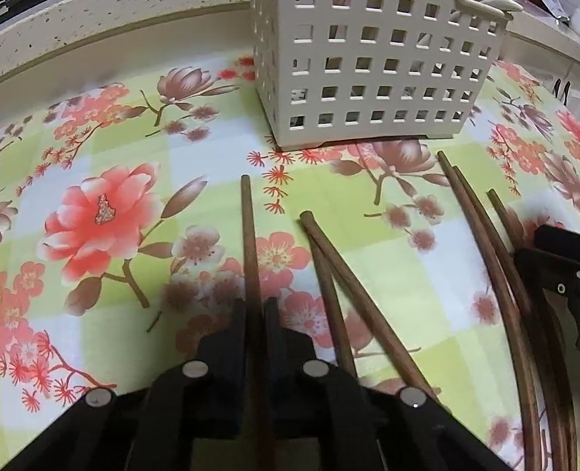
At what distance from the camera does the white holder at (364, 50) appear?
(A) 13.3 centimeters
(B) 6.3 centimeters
A
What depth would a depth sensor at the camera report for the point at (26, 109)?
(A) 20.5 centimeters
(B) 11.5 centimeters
A
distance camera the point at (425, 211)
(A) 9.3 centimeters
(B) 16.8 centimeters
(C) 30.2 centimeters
B
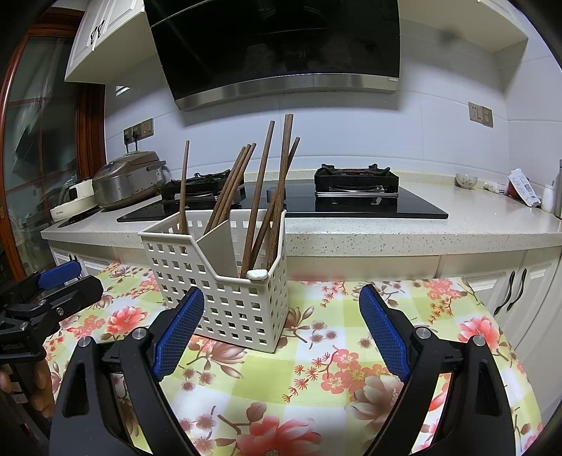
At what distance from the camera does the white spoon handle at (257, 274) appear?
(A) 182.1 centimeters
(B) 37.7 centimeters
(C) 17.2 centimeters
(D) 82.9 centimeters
C
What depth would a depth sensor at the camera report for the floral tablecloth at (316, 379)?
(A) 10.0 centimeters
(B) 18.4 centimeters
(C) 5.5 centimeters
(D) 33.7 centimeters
B
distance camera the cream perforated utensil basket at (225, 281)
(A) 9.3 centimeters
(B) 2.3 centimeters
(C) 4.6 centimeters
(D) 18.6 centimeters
D
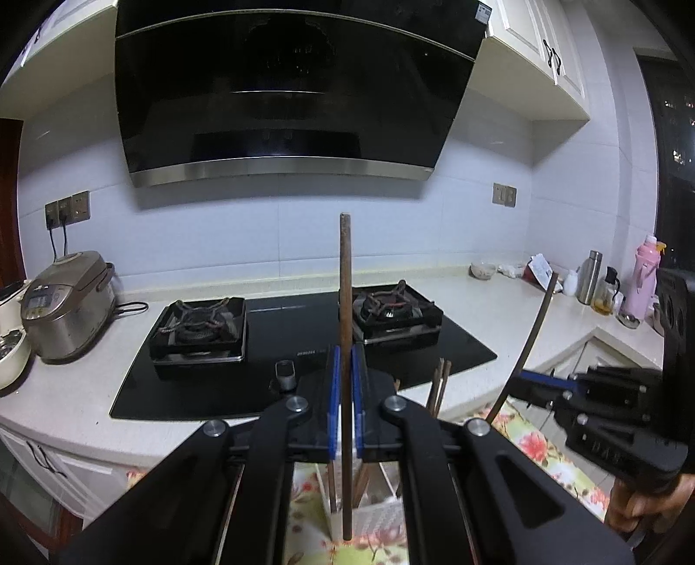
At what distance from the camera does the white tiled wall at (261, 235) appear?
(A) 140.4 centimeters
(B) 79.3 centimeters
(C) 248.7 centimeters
B
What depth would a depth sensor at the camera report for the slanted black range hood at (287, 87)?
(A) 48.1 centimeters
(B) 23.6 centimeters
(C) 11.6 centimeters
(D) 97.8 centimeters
A
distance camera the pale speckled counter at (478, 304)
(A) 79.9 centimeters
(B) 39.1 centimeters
A
